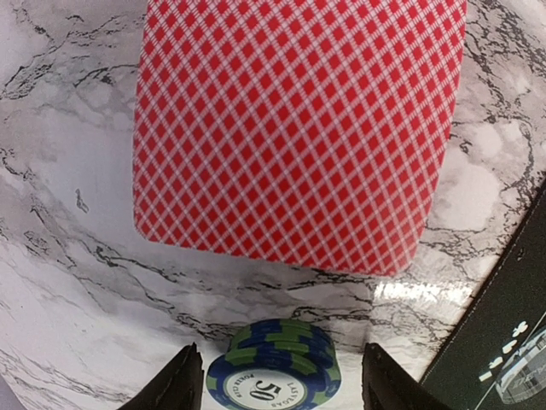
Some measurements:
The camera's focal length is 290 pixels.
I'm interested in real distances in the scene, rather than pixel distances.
* **Euclidean distance the spot at pixel 424,305 to the spot at pixel 527,202:** 5cm
* **line length the spot at pixel 98,223 to the spot at pixel 439,210:** 11cm
* **nearer of the spot at pixel 439,210 and the spot at pixel 109,351:** The spot at pixel 439,210
* **the spot at pixel 499,297 to the spot at pixel 109,351 straight line:** 16cm
